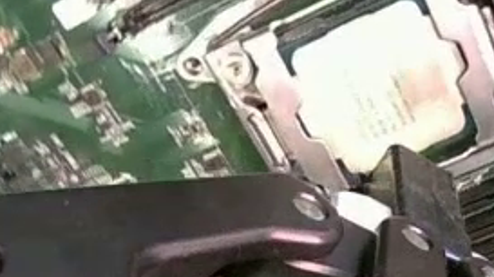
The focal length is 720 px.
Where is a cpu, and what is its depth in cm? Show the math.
Position in the image: (366, 89)
Edge pixels: (302, 122), (458, 55)
Apparent size = √((458 − 302)² + (122 − 55)²) = 170 px
Physical size ≈ 4.9 cm
Depth = focal length × physical size ÷ apparent size = 720 × 4.9 ÷ 170 = 20.8 cm
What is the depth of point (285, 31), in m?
0.200
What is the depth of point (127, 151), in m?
0.223
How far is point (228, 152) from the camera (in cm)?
22.4
